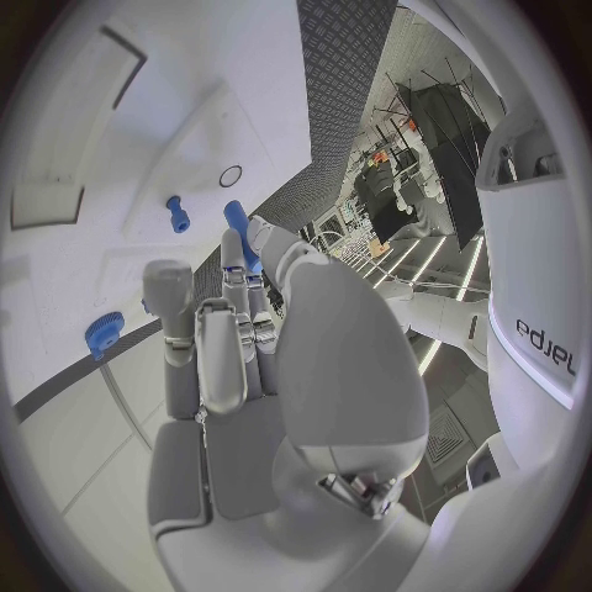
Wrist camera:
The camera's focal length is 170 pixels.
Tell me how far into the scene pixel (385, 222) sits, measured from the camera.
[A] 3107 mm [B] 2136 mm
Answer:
B
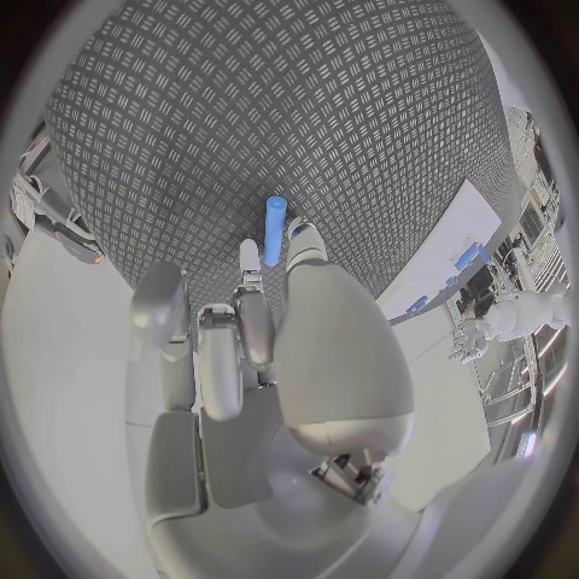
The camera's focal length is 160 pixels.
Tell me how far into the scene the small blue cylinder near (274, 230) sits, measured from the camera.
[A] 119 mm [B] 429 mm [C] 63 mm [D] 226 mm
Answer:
A
